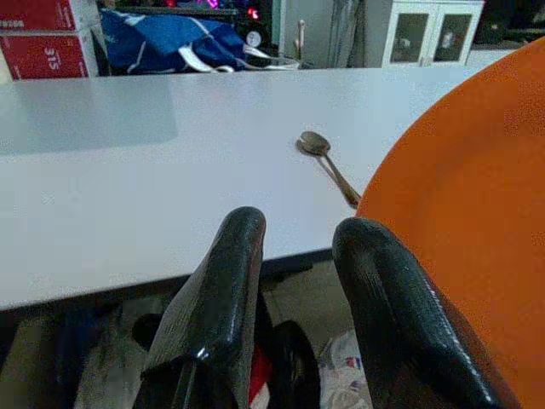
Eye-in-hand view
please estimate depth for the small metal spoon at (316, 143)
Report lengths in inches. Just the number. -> 18
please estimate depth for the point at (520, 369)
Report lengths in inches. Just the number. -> 6
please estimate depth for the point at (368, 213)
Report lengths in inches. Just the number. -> 8
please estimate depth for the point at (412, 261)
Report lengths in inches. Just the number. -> 3
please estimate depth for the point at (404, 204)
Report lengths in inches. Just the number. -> 8
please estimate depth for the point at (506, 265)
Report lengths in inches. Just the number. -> 6
